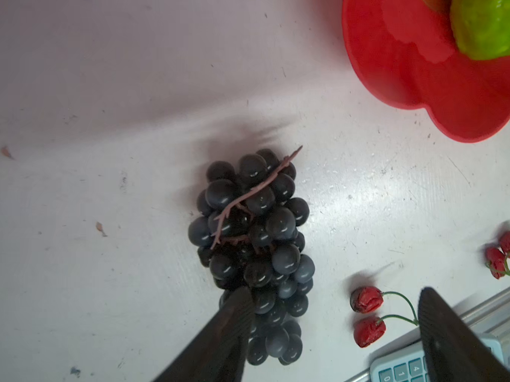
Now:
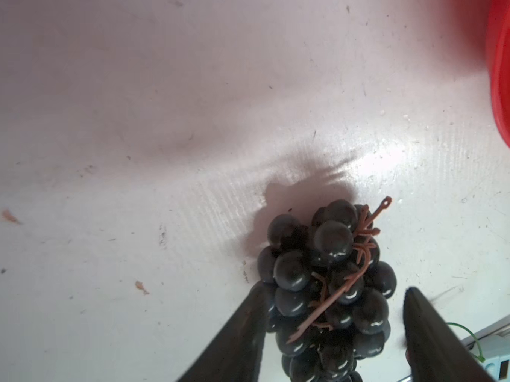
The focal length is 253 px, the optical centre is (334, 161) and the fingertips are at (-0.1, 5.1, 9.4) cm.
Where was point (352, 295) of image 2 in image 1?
[263, 206]
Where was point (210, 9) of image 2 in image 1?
[170, 11]
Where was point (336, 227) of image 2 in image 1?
[253, 155]
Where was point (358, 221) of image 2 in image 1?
[278, 164]
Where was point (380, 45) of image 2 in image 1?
[292, 41]
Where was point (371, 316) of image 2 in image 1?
[279, 224]
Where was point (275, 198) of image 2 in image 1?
[216, 154]
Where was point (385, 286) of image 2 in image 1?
[298, 212]
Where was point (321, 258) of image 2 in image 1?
[244, 184]
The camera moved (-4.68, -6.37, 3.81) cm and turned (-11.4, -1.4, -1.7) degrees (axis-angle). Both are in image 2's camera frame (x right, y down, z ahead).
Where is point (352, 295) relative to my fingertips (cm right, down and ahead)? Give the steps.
Match in image 1: (263, 206)
Lens distortion: small
Without the rotation = (263, 206) rotated by (11.4, 1.4, 1.7) degrees = (270, 153)
Disparity in y = 153 - 295 = -142 px
Pixels from centre = 153 - 161 = -8 px
Depth = (focal length · move down - pixels from centre · move ahead) / disparity = (253 · (-6.37) - (-8) · 3.81) / (-142) = (-1611.61 - (-30.48)) / (-142) = -1581.13 / (-142) = 11.1 cm
Right of the camera ≈ 0.8 cm
Down from the camera ≈ 5.5 cm
Offset = (right, down, depth) - fingertips = (0.8, 5.5, 11.1) - (-0.1, 5.1, 9.4) = (0.9, 0.4, 1.7) cm
Between the fingers? maybe
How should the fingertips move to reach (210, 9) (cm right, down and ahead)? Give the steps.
Match in image 1: (170, 11)
Lens distortion: small, but non-square pixels can throw off triangulation
Depth by eye ≈ 10.3 cm
Right of the camera ≈ -5.1 cm
Down from the camera ≈ -5.8 cm
Offset = (right, down, depth) - fingertips = (-5.1, -5.8, 10.3) - (-0.1, 5.1, 9.4) = (-5.0, -10.9, 0.9) cm
Between the fingers? no
